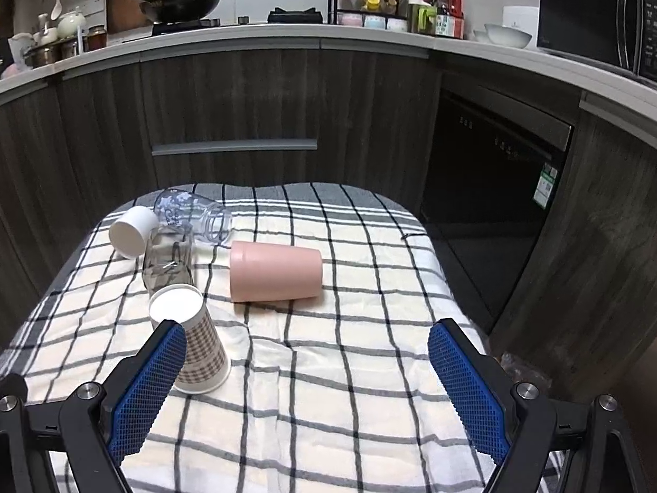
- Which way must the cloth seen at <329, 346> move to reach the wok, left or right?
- Left
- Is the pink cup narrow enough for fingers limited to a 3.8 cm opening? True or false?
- False
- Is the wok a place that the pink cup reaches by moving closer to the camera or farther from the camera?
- Farther
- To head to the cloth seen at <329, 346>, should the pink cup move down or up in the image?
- Down
